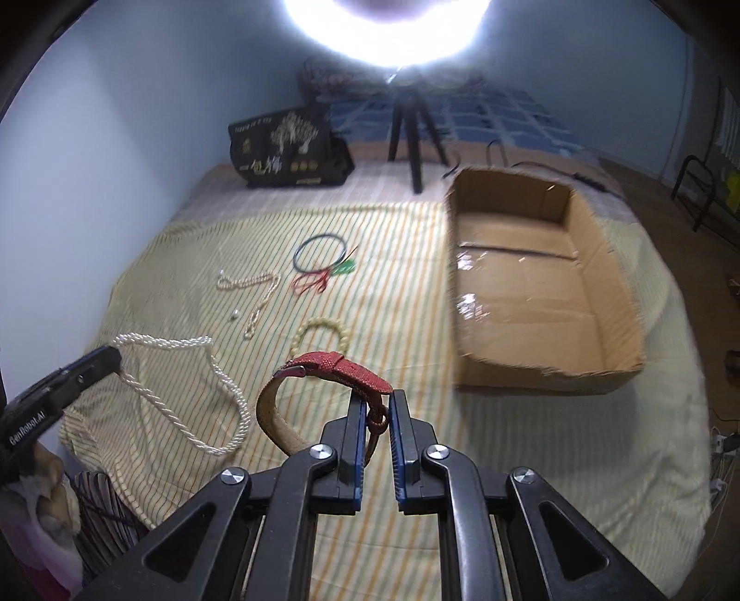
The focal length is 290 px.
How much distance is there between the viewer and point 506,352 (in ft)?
0.756

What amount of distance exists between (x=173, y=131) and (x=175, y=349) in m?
0.551

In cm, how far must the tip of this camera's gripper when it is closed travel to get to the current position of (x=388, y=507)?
12.0

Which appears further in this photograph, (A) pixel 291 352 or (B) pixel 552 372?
(A) pixel 291 352

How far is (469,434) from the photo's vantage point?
0.673ft

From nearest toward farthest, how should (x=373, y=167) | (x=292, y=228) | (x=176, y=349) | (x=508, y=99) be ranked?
(x=176, y=349)
(x=292, y=228)
(x=373, y=167)
(x=508, y=99)

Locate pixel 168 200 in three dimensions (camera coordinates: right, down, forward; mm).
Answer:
(-475, -283, 493)

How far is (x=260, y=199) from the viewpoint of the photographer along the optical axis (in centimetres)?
45.7

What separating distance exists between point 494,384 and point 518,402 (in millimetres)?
38

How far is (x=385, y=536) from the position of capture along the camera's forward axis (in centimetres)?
17.1

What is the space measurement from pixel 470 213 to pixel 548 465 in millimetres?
303

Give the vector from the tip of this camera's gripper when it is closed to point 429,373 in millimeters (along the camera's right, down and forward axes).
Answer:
(48, 8, 110)

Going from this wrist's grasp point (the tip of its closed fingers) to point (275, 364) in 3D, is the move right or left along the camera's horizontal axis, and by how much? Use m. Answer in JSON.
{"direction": "left", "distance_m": 0.096}

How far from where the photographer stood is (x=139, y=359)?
0.971ft

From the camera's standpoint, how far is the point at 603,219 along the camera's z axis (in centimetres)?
31.5

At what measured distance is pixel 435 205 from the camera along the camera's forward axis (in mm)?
363

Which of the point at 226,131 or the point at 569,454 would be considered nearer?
the point at 569,454

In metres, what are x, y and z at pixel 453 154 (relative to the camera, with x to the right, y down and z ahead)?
(0.154, -0.319, 0.462)

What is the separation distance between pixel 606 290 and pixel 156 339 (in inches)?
21.22

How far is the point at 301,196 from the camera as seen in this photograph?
0.436m

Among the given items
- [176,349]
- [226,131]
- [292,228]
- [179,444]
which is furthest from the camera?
[226,131]

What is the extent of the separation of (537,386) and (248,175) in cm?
57.4

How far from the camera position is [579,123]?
1018 mm

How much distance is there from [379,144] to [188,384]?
56.1 centimetres

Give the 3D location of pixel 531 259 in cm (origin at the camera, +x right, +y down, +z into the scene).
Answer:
(18.3, -7.2, 28.6)

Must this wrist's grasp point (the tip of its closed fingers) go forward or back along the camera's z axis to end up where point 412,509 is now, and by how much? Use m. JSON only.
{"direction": "back", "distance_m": 0.064}
